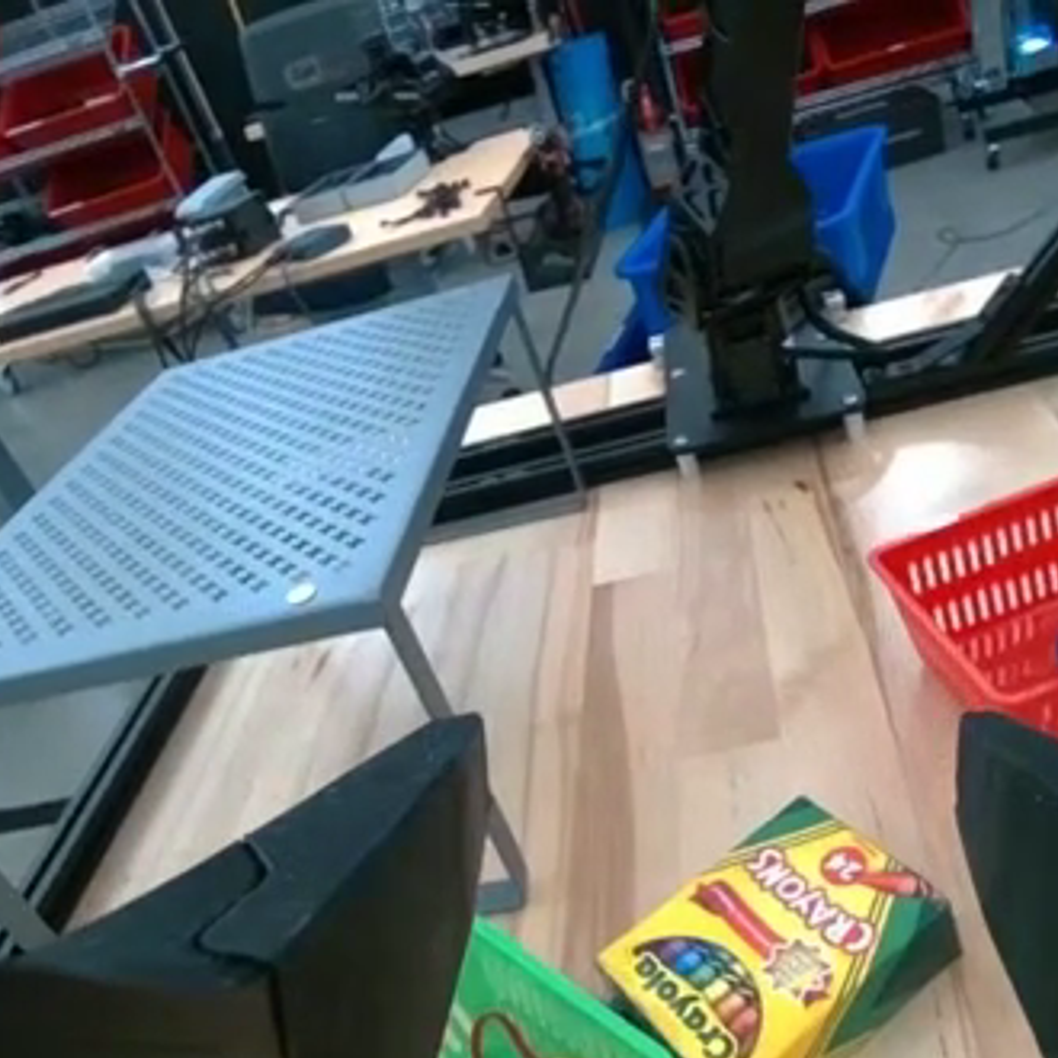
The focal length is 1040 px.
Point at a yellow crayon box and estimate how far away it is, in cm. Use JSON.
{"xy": [764, 973], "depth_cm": 32.9}
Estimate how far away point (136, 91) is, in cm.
390.0
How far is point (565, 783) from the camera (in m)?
0.47
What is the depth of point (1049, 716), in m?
0.37
